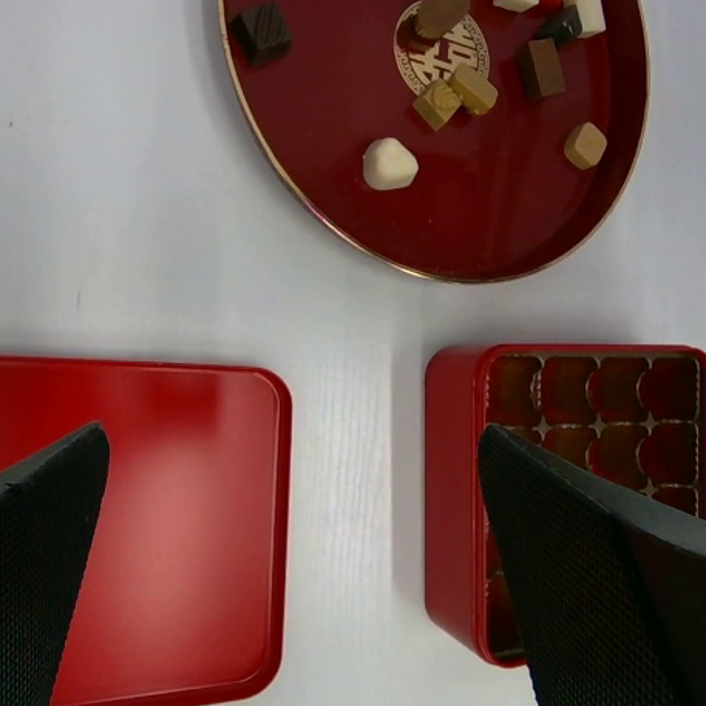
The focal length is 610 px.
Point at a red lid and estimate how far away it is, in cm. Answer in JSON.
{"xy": [178, 615], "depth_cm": 33.0}
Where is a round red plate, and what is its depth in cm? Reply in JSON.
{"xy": [498, 206], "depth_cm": 39.7}
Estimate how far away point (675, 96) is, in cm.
45.8
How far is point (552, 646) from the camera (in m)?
0.109
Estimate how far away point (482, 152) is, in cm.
39.5
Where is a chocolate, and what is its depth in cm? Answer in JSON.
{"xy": [261, 28], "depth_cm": 32.9}
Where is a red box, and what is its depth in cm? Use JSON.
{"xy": [629, 411], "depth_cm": 38.4}
